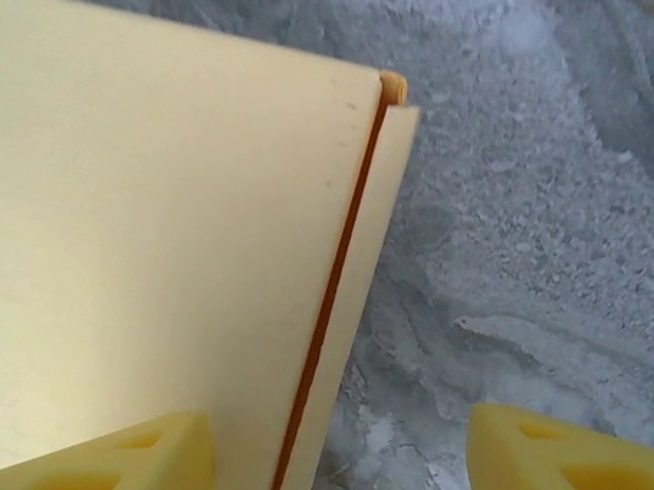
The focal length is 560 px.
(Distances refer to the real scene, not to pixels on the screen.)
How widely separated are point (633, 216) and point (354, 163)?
8.0 centimetres

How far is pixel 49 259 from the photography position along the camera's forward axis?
101 mm

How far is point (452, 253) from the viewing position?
138mm

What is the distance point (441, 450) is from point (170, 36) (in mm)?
110

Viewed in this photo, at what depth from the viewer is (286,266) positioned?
0.097m

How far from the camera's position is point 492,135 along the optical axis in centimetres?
13.8

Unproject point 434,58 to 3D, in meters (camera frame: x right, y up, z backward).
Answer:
(0.027, 0.048, -0.141)

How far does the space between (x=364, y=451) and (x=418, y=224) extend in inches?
2.25

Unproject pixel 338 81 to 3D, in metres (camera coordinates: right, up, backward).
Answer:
(0.002, 0.029, -0.097)

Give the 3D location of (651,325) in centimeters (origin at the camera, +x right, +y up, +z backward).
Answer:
(7.7, -1.9, -13.3)

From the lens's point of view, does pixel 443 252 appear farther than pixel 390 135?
Yes

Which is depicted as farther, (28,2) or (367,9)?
(367,9)

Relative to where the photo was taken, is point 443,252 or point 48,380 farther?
point 443,252

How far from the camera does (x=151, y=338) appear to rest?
99 mm

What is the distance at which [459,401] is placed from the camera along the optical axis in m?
0.137

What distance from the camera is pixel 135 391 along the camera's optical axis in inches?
3.91

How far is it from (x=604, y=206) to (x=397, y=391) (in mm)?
68

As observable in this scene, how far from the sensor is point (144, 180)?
9.9 centimetres

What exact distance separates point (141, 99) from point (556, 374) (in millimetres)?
111

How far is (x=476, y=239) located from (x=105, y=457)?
9.6 cm

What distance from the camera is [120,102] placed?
0.100 m
